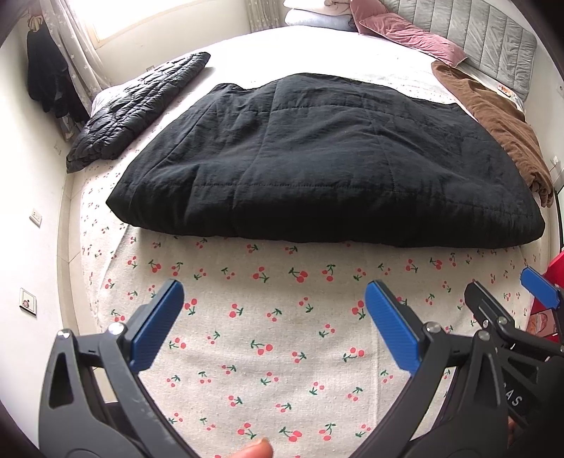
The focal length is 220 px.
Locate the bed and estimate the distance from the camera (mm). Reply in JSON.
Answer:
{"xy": [268, 317], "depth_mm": 181}

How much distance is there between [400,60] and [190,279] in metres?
0.94

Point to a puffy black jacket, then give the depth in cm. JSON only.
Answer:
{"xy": [138, 109], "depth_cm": 38.9}

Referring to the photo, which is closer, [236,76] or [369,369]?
[369,369]

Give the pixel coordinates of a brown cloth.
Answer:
(501, 130)

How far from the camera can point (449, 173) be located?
191 millimetres

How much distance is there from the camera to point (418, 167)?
0.19 meters

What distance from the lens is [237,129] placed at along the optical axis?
0.929ft

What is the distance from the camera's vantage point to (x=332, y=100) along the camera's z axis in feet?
0.91

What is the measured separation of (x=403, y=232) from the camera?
7.03 inches

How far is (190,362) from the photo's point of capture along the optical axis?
0.517 ft

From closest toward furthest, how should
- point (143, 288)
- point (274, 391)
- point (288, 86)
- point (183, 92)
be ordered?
point (274, 391)
point (143, 288)
point (288, 86)
point (183, 92)

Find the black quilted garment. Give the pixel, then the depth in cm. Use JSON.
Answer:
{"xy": [317, 159], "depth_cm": 20.5}

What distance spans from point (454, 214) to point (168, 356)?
1.023 feet

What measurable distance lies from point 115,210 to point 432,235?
0.35m

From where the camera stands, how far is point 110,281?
0.653 feet

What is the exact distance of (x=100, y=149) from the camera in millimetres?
328

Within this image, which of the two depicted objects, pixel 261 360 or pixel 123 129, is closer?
pixel 261 360

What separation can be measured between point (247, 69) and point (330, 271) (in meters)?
0.63

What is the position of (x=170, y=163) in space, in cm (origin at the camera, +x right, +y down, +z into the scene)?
(-12.6, -7.2, 24.1)

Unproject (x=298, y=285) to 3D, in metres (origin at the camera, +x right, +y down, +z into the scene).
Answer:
(0.023, 0.059, 0.197)
